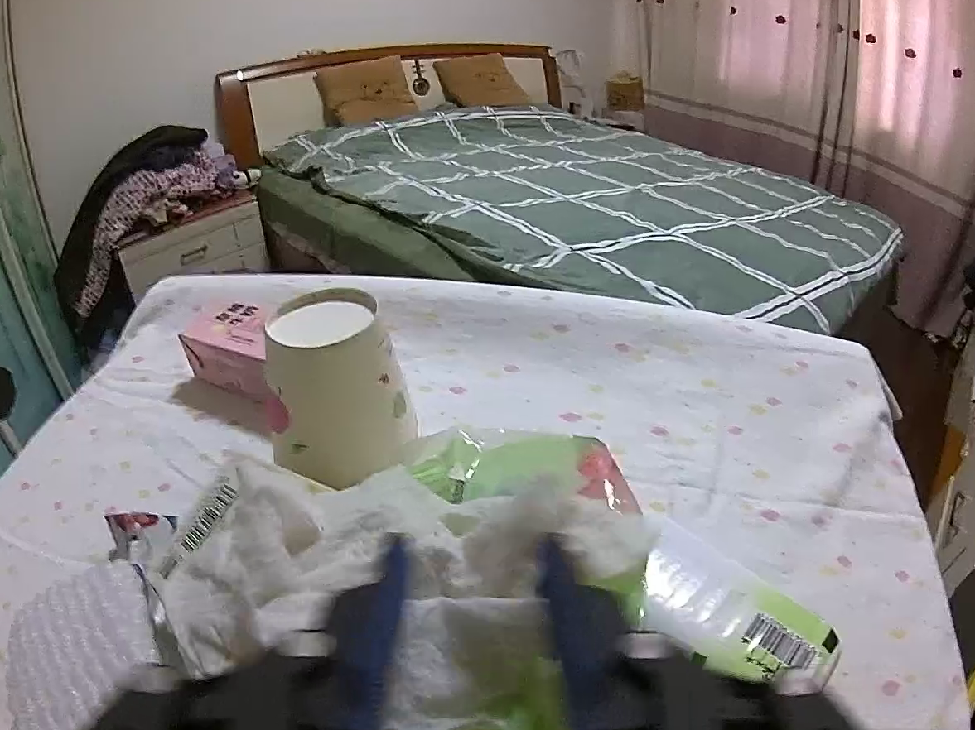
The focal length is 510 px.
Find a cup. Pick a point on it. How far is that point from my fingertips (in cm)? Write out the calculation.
Where the fingertips would meet: at (476, 565), depth: about 12.9 cm
Cup: at (341, 415), depth: about 21.9 cm
Forward = object depth - fingertip depth = 21.9 - 12.9 = 9.0 cm
Right of the fingertips: about -5.8 cm
Down from the fingertips: about -4.0 cm
Total distance = sqrt(forward^2 + right^2 + down^2) = sqrt(9.0^2 + (-5.8)^2 + (-4.0)^2) = 11.4 cm
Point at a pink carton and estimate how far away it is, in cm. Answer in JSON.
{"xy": [221, 344], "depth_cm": 28.9}
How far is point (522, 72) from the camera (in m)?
2.368
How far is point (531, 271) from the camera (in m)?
0.855
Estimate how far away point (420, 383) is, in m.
0.315
